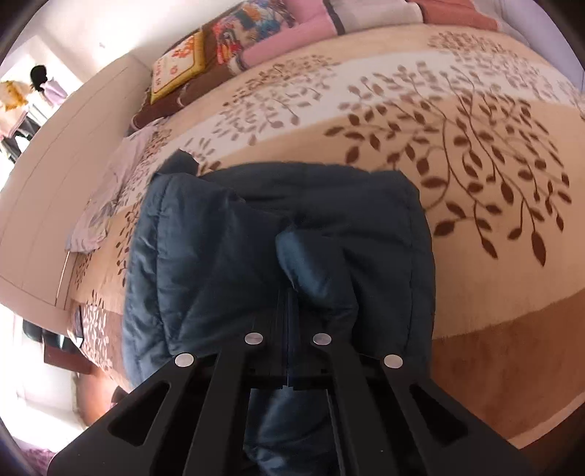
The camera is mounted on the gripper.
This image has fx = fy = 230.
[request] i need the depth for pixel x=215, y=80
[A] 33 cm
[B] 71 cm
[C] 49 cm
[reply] B
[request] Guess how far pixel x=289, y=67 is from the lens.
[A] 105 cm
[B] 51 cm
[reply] B
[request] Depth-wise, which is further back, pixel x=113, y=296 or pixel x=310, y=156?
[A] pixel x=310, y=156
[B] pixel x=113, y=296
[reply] B
